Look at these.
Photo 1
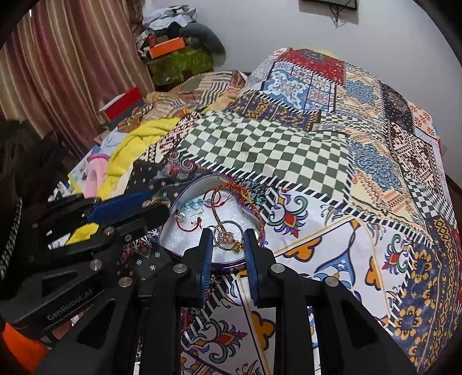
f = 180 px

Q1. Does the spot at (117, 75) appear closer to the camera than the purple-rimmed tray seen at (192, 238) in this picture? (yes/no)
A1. No

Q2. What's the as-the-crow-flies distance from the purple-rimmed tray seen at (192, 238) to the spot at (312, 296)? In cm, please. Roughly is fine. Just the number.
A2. 13

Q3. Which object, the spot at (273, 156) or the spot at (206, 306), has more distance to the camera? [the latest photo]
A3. spot at (273, 156)

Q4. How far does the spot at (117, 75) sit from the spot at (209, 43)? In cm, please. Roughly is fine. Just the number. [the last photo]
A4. 87

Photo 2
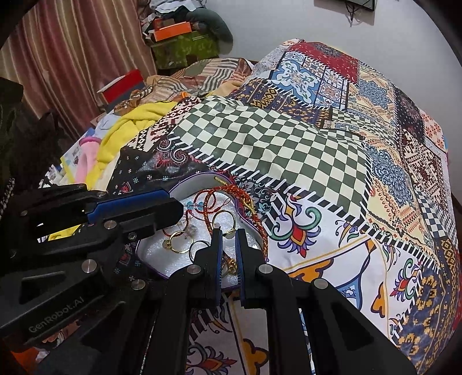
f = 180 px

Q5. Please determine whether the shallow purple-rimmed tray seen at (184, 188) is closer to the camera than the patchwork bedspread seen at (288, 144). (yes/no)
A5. Yes

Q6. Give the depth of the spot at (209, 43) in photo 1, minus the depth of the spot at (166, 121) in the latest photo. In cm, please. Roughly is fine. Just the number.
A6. 84

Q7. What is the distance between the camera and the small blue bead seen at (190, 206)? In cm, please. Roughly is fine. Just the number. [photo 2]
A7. 15

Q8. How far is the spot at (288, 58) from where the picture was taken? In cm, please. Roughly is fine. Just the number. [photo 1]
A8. 45

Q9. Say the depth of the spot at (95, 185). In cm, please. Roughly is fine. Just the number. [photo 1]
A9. 51

